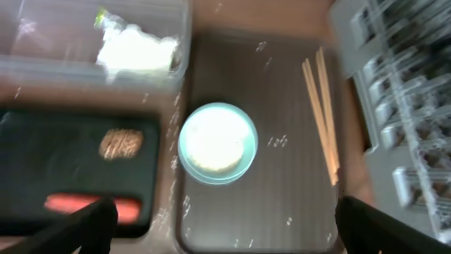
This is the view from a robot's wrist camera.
<question>Find the distance between the light blue cup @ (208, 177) and the camera. Answer in cm. No need to be exact. Tell me briefly.</question>
<answer>It's 36 cm away.</answer>
<question>how much further forward from the gripper tips to the black tray @ (52, 163)
Answer in cm. No need to be exact. Tell me briefly.</question>
<answer>22 cm or so.</answer>
<question>Should the end effector go left or right so it's aligned with the light blue cup? Tell me briefly.</question>
<answer>Going by the photo, left.</answer>
<question>Which side would I find the black tray @ (52, 163) on relative to my fingers, left or right? Tell me briefly.</question>
<answer>Looks like left.</answer>
